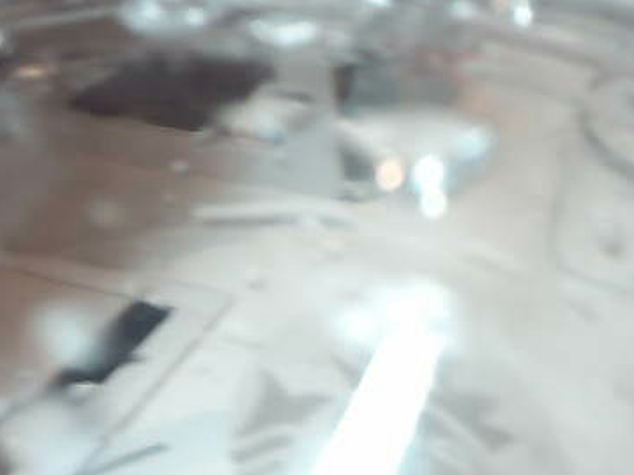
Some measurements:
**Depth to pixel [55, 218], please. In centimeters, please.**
28.6 cm

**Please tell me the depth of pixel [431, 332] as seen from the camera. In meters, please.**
0.220 m

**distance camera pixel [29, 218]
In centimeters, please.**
28.7 cm

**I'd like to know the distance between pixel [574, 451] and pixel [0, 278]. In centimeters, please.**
18.0 cm

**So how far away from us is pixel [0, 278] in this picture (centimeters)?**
25.8 cm

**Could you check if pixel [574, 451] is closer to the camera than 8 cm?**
no

